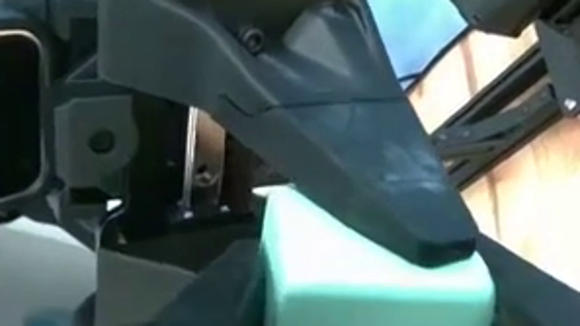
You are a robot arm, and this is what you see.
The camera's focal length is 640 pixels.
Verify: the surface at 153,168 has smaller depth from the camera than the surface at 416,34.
yes
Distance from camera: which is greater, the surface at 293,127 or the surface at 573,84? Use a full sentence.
In terms of distance to the camera, between the surface at 293,127 and the surface at 573,84 the larger belongs to the surface at 573,84.
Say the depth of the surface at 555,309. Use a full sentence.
The surface at 555,309 appears at a camera distance of 77 mm.
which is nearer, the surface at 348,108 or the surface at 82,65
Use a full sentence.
Measured from the camera, the closer of the surface at 348,108 and the surface at 82,65 is the surface at 348,108.
